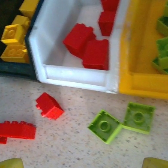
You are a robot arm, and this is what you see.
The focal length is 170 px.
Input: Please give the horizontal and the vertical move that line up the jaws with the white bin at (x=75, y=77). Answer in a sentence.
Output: Lining up the fingers on the white bin at (x=75, y=77) means moving them 0.3 in left and 0.2 in up.
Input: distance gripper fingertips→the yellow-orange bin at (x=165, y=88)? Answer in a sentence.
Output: From the fingertips, the distance to the yellow-orange bin at (x=165, y=88) comes to 5.4 in.
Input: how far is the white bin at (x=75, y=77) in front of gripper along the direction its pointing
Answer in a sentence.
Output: The approach depth from the fingertips to the white bin at (x=75, y=77) is about 5.9 in.
